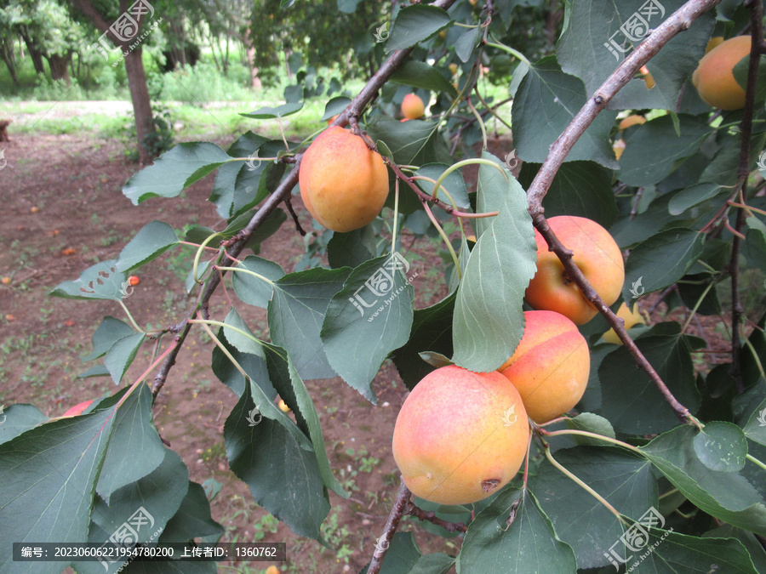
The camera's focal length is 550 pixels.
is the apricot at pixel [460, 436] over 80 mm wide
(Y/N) N
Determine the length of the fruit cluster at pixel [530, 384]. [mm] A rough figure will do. 120 mm
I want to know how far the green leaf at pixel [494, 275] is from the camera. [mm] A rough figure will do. 192 mm
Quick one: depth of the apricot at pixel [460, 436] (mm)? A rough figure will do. 190 mm
